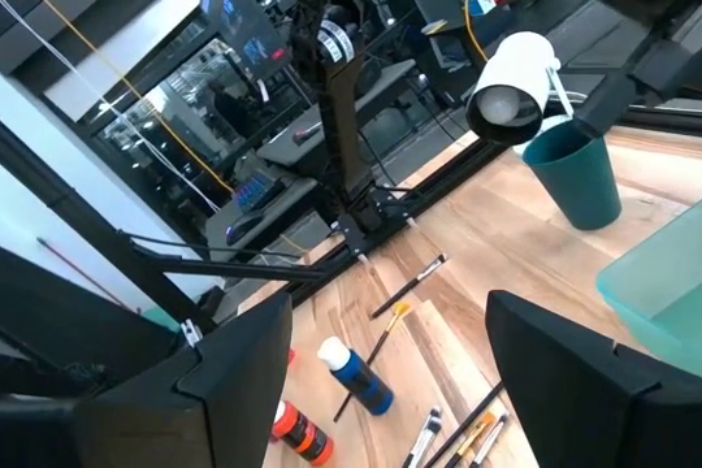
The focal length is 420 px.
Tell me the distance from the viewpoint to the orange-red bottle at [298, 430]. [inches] 17.1 inches
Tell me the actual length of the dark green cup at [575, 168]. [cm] 12.2 centimetres
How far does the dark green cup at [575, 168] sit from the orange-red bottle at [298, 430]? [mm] 391 millimetres
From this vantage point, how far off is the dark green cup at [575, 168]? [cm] 42.2 centimetres
